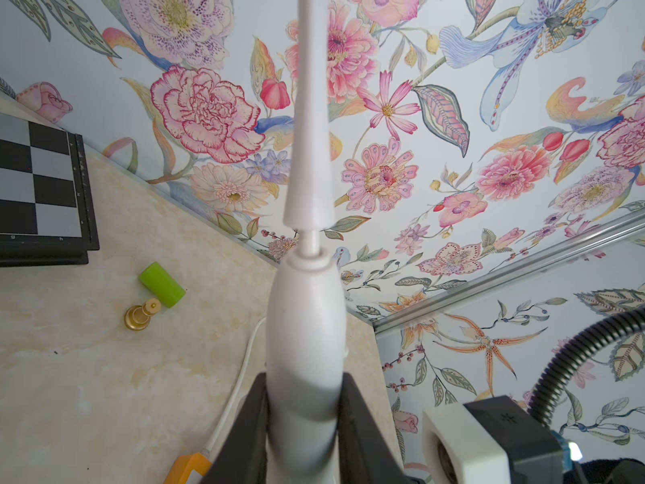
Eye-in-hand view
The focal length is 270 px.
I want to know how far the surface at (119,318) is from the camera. About 12.4 in.
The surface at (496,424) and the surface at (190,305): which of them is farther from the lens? The surface at (190,305).
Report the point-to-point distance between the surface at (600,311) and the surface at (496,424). About 29.4 in.
